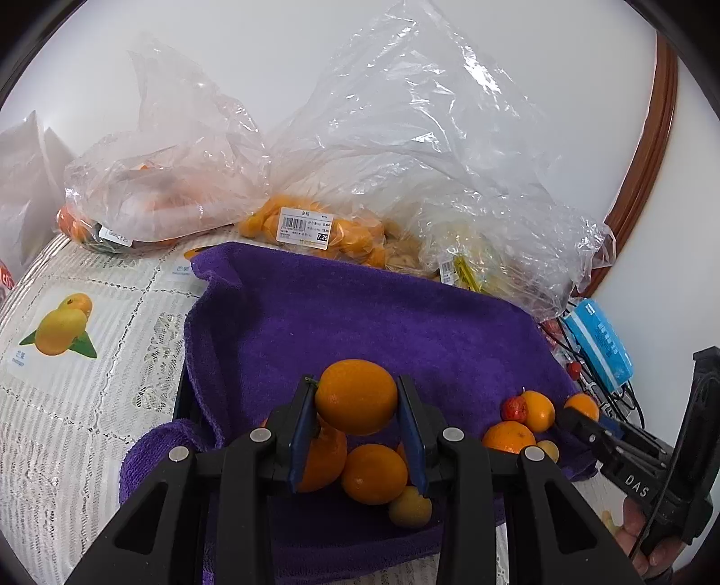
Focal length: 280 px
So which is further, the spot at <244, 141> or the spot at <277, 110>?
spot at <277, 110>

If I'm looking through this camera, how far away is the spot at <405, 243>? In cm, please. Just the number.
28.1

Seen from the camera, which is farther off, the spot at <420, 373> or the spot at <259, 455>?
spot at <420, 373>

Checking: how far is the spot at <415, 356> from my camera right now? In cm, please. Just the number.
22.5

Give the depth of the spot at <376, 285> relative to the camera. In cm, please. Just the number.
24.1

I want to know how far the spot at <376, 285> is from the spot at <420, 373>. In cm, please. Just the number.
8.4

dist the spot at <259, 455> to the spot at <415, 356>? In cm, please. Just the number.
17.4

